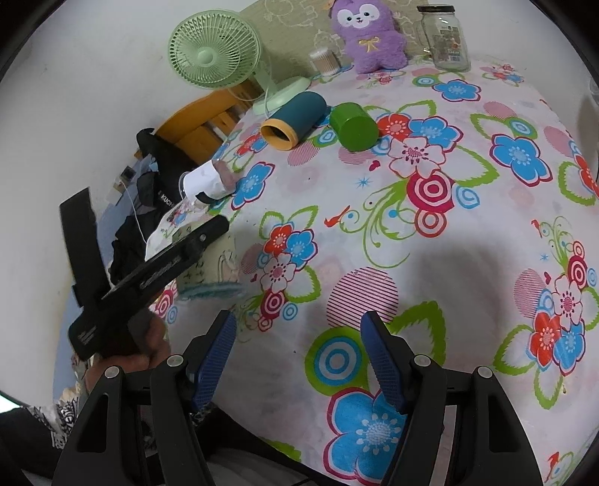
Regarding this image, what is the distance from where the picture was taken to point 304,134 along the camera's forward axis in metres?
0.32

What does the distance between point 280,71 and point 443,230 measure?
643mm

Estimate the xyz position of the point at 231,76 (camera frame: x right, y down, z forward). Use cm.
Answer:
(-14.5, -39.4, 37.9)

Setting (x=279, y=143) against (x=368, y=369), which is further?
(x=279, y=143)

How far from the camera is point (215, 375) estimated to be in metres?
0.08

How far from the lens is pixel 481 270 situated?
0.13 meters

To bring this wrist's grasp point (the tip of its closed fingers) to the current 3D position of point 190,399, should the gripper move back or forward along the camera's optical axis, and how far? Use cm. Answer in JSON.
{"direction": "back", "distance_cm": 6.9}

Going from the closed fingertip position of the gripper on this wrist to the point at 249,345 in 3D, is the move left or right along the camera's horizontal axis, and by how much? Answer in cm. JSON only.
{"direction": "left", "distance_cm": 4.8}

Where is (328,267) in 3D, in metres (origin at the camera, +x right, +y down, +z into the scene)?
(0.028, 0.011, 0.205)

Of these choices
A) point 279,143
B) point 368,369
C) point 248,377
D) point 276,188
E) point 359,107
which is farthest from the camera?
point 279,143

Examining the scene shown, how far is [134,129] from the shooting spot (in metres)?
0.86

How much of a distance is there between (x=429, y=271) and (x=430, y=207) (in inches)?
2.43

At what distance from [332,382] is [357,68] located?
558mm

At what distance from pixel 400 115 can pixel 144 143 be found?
3.463ft

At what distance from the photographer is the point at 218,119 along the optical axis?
0.71 m

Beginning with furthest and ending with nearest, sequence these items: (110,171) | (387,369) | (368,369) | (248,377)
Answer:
1. (110,171)
2. (248,377)
3. (368,369)
4. (387,369)

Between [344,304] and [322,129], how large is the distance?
27.8 cm

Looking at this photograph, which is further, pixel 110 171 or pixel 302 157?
pixel 110 171

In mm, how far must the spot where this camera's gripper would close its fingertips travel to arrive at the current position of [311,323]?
63

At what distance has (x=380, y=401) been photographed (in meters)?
0.13

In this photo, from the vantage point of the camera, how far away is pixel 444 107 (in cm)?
22.0

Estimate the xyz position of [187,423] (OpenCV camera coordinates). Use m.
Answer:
(-0.032, 0.048, 0.047)

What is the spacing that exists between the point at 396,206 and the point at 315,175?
0.380 ft

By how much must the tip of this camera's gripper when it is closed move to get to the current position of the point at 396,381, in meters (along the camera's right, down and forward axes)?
(0.035, 0.009, -0.060)

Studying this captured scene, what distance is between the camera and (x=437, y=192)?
180mm

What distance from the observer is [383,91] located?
302 mm

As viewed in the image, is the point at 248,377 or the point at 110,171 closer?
the point at 248,377
